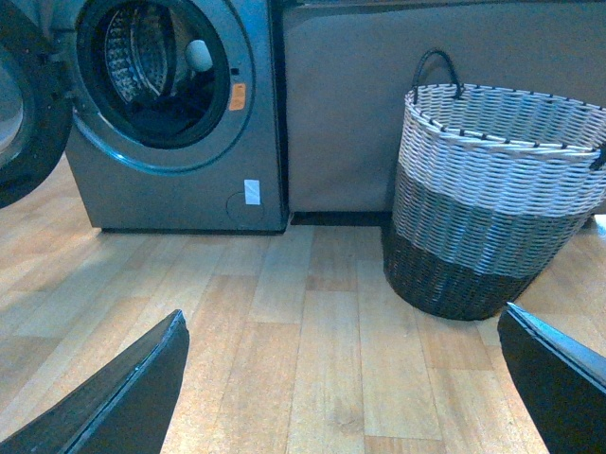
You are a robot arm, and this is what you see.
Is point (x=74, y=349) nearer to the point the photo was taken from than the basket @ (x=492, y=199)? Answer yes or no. no
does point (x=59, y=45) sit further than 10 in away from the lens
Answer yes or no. yes
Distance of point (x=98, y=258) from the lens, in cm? 107.1 cm
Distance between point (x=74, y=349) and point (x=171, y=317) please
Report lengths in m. 0.849 m
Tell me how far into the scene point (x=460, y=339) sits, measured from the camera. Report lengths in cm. 79.2 cm
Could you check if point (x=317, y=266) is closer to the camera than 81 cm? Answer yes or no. no
